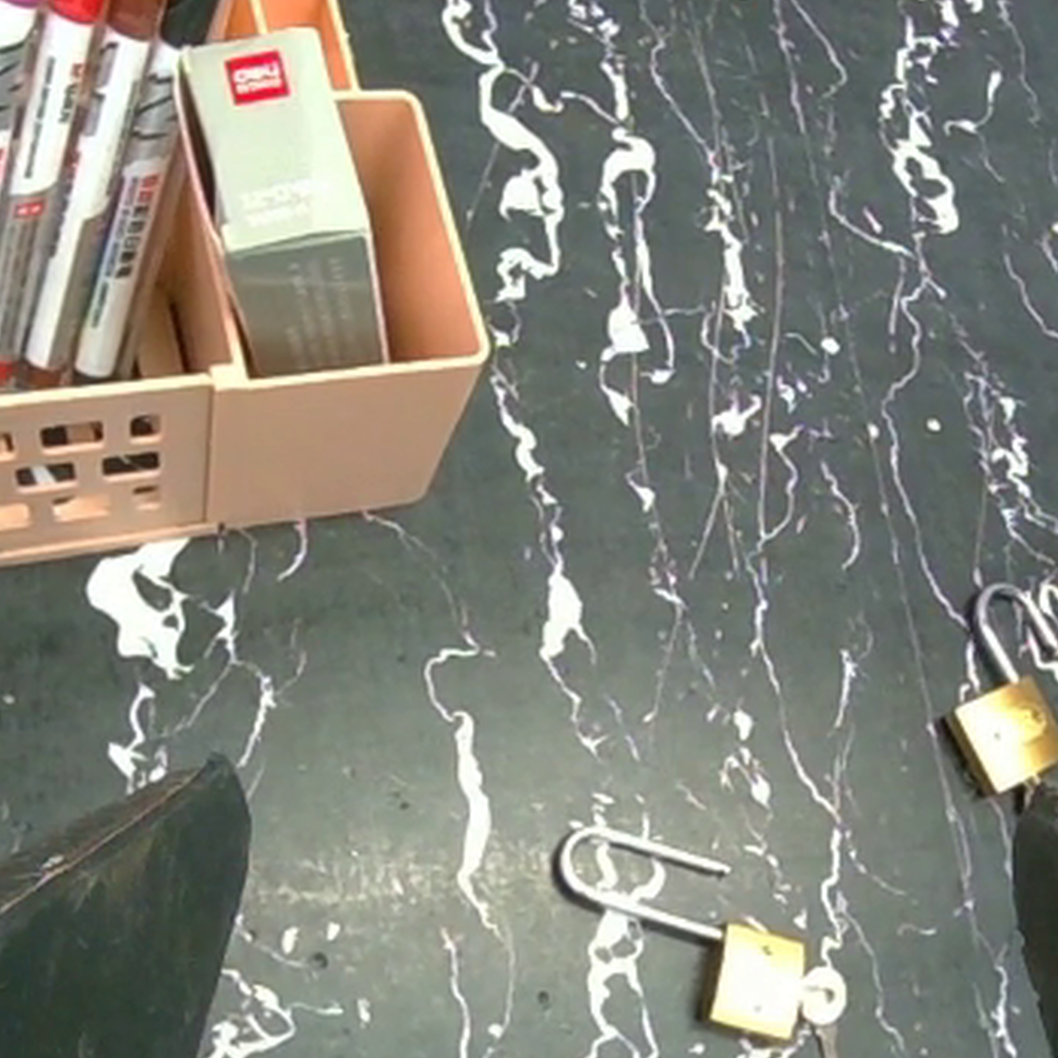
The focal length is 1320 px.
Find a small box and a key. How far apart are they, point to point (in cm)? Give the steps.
Small box: pixel (286, 192), depth ~ 28.4 cm
Key: pixel (826, 998), depth ~ 40.1 cm
Gap across the image ~ 24.8 cm
Depth gap = 40.1 - 28.4 = 11.7 cm
Distance = sqrt(gap across the image**2 + depth gap**2) = sqrt(24.8**2 + 11.7**2) = 27.4 cm
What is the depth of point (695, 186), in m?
0.49
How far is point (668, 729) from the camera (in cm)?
41.5
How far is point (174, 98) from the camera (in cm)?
31.4
